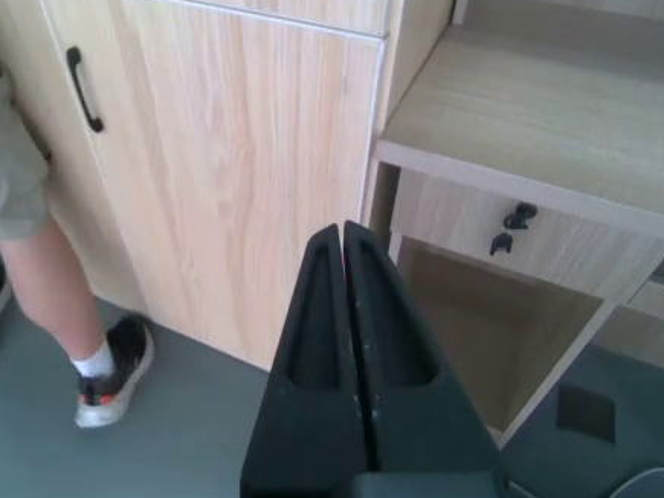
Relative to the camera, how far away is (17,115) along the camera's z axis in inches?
27.74

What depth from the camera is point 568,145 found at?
1.887 feet

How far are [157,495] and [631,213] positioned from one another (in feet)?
2.789

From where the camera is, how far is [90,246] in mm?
918

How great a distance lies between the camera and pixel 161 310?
99.4 centimetres

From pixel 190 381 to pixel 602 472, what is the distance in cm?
85.4

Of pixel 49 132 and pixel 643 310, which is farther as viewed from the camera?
pixel 49 132

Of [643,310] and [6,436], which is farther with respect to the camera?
[6,436]

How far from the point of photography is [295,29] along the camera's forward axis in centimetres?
50.5

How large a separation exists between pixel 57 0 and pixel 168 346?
698 mm

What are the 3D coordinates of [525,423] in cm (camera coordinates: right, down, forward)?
(41.0, 37.3, 108.3)

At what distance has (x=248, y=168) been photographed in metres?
0.651

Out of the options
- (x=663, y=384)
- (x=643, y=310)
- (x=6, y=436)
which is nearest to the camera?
(x=643, y=310)

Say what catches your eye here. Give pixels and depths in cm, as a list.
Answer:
- floor (154, 436): 92.9 cm
- cabinet door (215, 161): 66.1 cm

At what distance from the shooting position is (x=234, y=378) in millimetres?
1024

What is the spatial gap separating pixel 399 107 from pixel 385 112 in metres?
0.057

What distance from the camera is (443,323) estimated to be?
3.544 feet

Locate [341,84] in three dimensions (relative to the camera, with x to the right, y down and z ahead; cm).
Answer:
(0.9, -17.1, 53.0)
